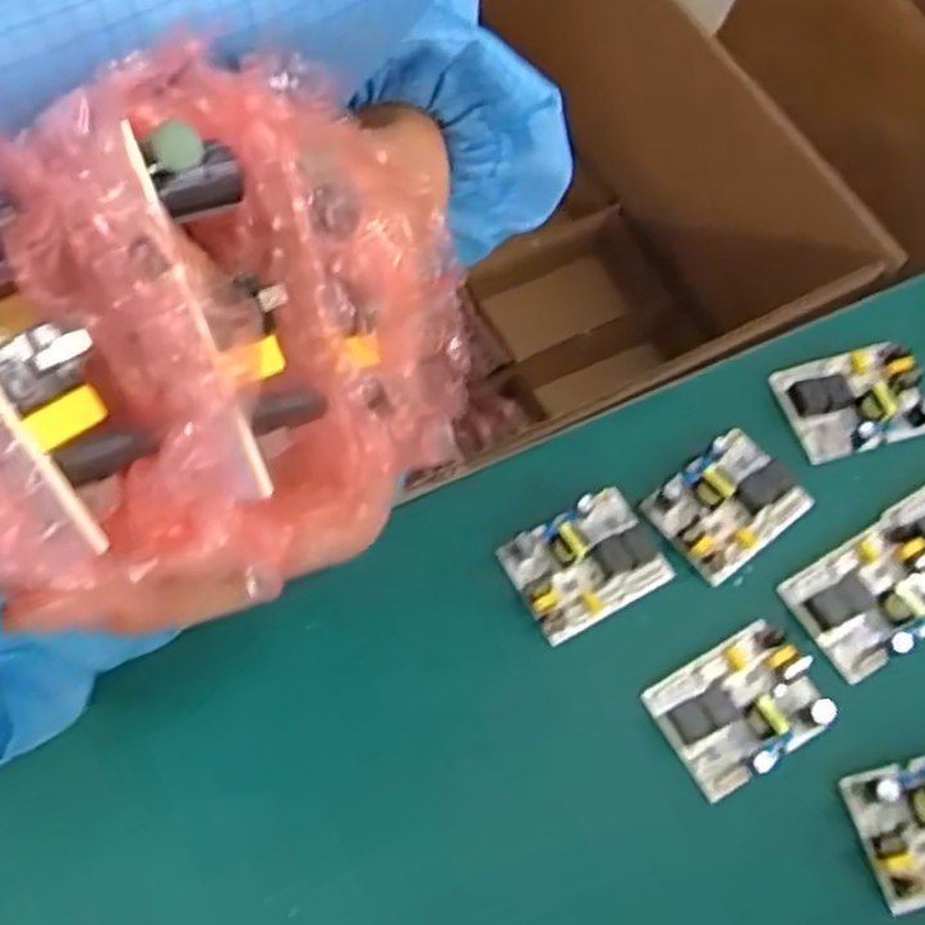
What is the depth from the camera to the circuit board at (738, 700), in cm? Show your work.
Edge pixels: (671, 748), (812, 658)
Real span parallel to the image plane ≈ 8.8 cm
Span in the image = √((812 - 671)² + (748 - 658)²) = 167 px
Focal length ≈ 870 px
Distance = focal length × real span / span in the image = 870 × 8.8 / 167 = 45.8 cm
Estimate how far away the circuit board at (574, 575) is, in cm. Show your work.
Edge pixels: (524, 603), (649, 529)
Real span parallel to the image plane ≈ 8.2 cm
Span in the image = √((649 - 524)² + (603 - 529)²) = 145 px
Distance = focal length × real span / span in the image = 870 × 8.2 / 145 = 49.2 cm
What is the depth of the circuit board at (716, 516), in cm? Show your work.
Edge pixels: (675, 550), (779, 459)
Real span parallel to the image plane ≈ 8.0 cm
Span in the image = √((779 - 675)² + (550 - 459)²) = 138 px
Distance = focal length × real span / span in the image = 870 × 8.0 / 138 = 50.4 cm
